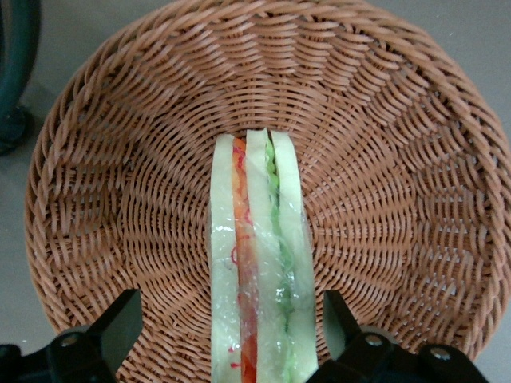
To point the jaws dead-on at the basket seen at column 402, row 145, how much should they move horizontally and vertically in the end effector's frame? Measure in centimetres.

right: 10.8 cm and up: 7.8 cm

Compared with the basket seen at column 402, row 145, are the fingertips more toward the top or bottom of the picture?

bottom

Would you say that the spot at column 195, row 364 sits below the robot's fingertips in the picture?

yes

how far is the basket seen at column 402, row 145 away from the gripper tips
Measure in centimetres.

roughly 14.4 cm

